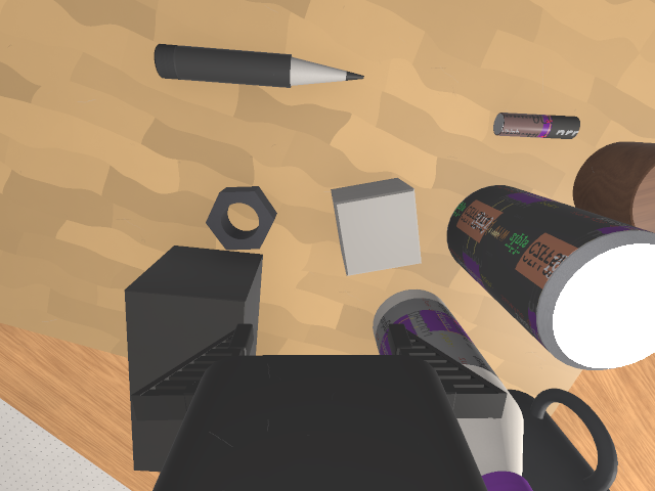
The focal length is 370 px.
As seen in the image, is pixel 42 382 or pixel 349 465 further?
pixel 42 382

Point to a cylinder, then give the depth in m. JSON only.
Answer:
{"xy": [619, 184], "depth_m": 0.223}

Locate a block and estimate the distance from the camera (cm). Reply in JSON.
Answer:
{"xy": [183, 325], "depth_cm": 20.2}

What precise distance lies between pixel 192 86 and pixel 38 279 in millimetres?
180

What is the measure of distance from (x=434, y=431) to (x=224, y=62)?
0.213 metres

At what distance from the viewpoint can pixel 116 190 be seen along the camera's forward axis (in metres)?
0.252

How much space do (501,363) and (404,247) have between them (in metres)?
0.162

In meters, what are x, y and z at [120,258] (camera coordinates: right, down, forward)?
(-0.148, 0.009, 0.267)

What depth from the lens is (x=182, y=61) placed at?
0.697 feet

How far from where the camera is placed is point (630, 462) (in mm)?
350

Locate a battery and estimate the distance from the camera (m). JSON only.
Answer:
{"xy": [536, 126], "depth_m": 0.235}

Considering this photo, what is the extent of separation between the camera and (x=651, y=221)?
8.59 inches

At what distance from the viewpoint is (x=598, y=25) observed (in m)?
0.231

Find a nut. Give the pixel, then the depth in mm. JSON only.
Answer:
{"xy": [228, 229], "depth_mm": 250}

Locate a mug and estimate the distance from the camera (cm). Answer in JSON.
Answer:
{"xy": [557, 452], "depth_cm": 25.6}

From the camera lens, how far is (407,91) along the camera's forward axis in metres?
0.239

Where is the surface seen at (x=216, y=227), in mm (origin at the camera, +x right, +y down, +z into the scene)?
(-72, -12, 242)

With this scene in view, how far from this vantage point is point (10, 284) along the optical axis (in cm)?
27.0

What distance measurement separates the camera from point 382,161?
0.828 feet

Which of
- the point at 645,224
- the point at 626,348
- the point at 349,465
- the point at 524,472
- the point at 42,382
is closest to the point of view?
the point at 349,465

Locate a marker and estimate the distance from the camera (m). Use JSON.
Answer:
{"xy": [243, 67], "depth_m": 0.214}

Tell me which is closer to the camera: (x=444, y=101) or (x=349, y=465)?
(x=349, y=465)

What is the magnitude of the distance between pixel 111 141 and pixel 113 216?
0.165ft
